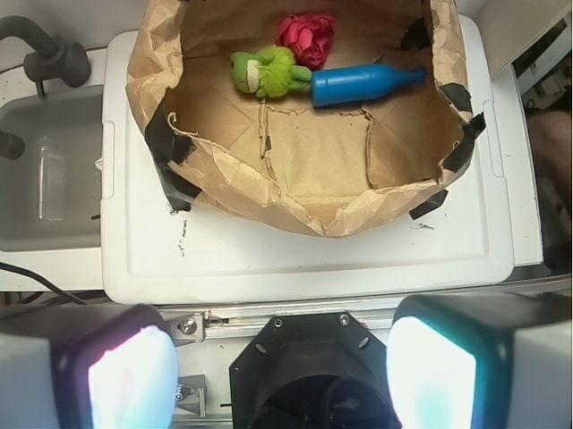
- camera to the white table seen at (295, 256) distance pls
Use cm.
= 29
- camera to the point at (422, 126) distance pls
Use cm.
= 29
- camera to the point at (98, 102) distance pls
Use cm.
= 32
- camera to the point at (406, 182) distance pls
Use cm.
= 28
- camera to the point at (526, 143) distance pls
Use cm.
= 30
- camera to the point at (515, 183) distance pls
Use cm.
= 29
- Camera distance of the point at (489, 63) in cm?
= 30
